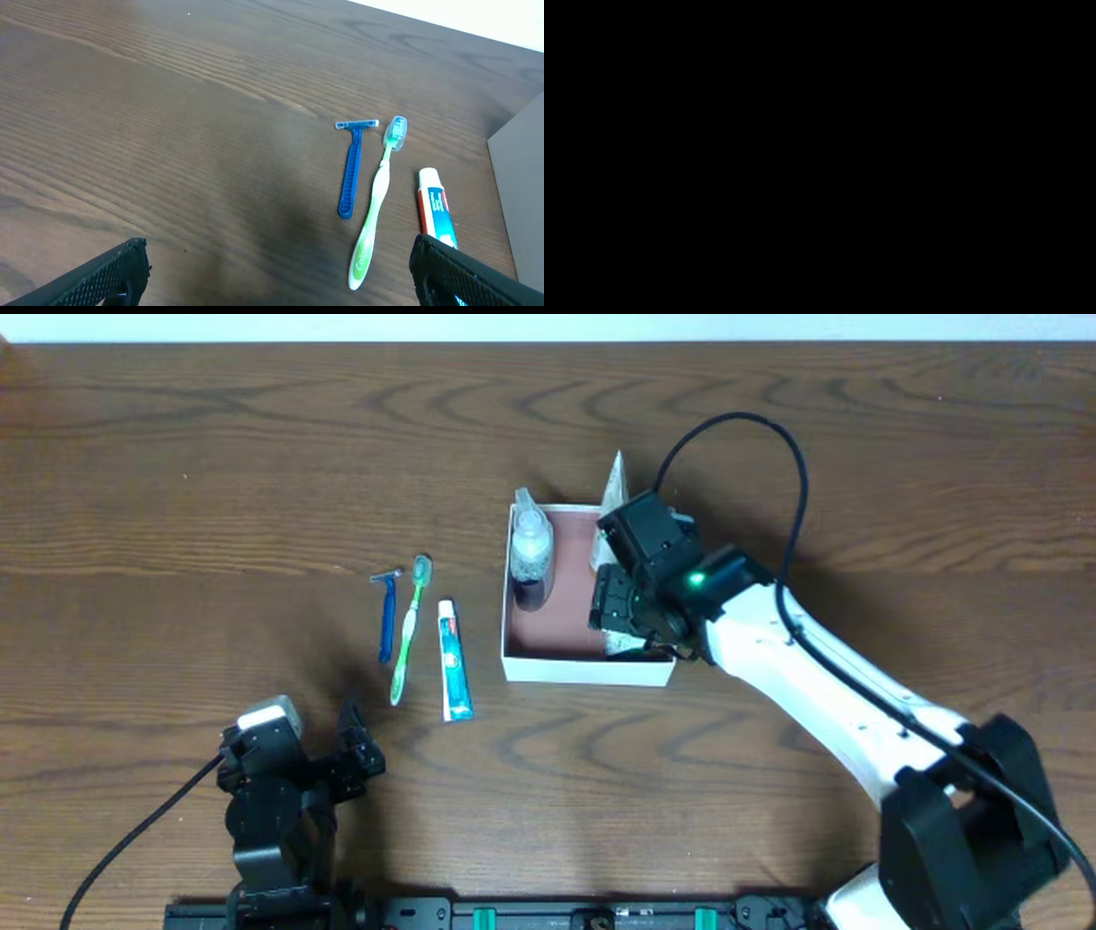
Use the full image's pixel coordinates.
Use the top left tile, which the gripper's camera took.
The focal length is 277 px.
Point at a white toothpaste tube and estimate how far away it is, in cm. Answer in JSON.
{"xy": [435, 213], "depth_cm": 22.9}
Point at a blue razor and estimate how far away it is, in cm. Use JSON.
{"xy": [350, 170], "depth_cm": 26.2}
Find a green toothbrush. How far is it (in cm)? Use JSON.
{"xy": [375, 207], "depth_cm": 24.1}
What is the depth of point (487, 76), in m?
0.414
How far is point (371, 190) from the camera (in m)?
0.258
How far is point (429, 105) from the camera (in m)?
0.350
